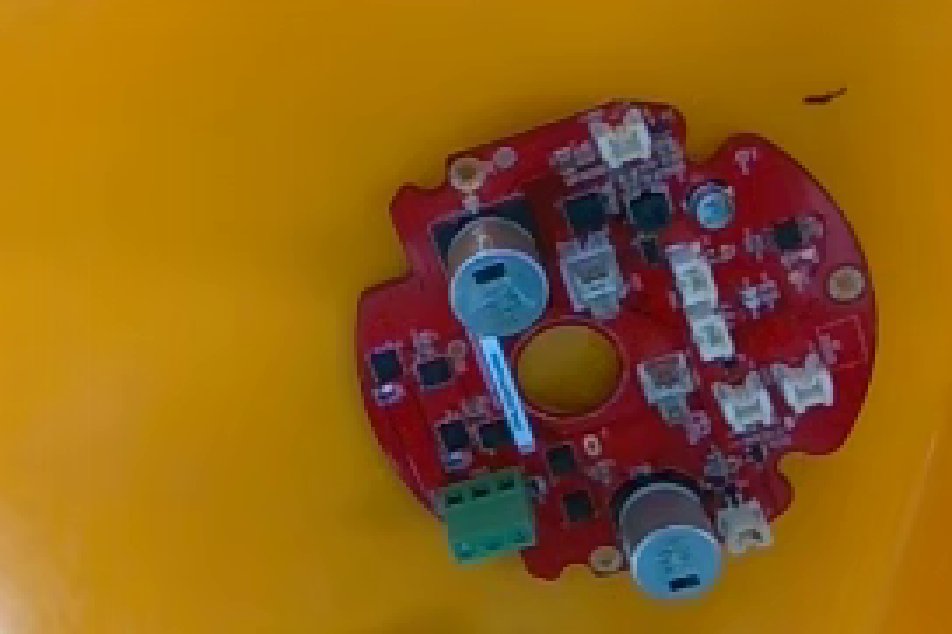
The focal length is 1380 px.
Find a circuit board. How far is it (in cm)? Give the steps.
Location: (736, 313)
Endpoints: (363, 374), (872, 299)
Span in pixels = sqrt((872 - 363)^2 + (374 - 299)^2) = 514 px
True span ≈ 9.0 cm
Distance = focal length * true span / span in pixels = 1380 * 9.0 / 514 = 24.2 cm
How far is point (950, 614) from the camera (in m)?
0.27
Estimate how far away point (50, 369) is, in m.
0.25
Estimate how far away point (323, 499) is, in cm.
26.2
